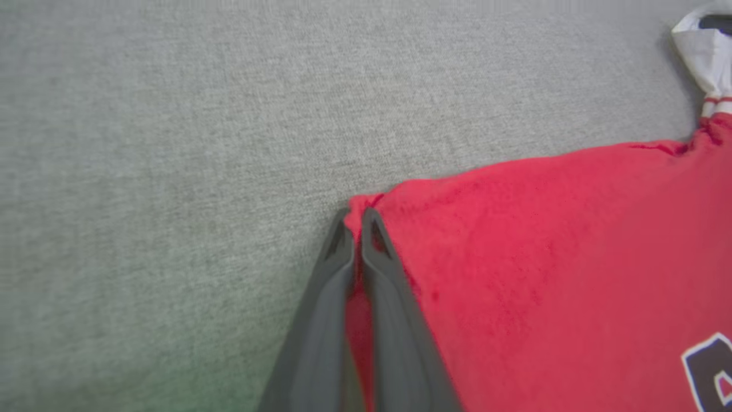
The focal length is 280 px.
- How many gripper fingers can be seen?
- Two fingers
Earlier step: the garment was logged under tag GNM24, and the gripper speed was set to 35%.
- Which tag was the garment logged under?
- The garment was logged under tag GNM24.
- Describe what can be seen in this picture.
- A dark two-fingered gripper is pinching the edge of a piece of fabric that lies on a grey woven-looking surface, with a white part at the upper right and a black and white printed mark at the lower right.
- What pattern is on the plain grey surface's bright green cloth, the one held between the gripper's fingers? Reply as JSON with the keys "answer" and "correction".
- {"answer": null, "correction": "The cloth between the gripper's fingers is red, not green."}
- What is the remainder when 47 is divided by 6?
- It is 5
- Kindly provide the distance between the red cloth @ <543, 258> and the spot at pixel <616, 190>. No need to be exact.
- 0.06 m
